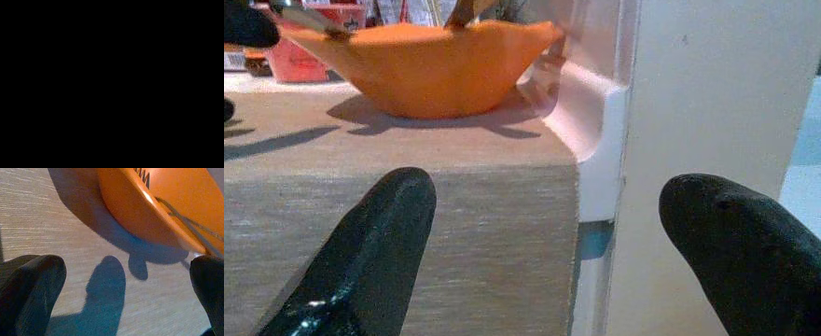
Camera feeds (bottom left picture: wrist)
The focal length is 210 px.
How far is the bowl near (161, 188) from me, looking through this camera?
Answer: approx. 24.8 cm
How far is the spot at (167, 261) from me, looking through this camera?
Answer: approx. 20.2 cm
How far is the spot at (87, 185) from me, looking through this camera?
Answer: approx. 18.2 cm
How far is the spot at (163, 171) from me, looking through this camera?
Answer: approx. 24.8 cm
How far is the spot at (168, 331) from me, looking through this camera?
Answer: approx. 15.5 cm
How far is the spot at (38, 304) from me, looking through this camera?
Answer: approx. 7.3 cm
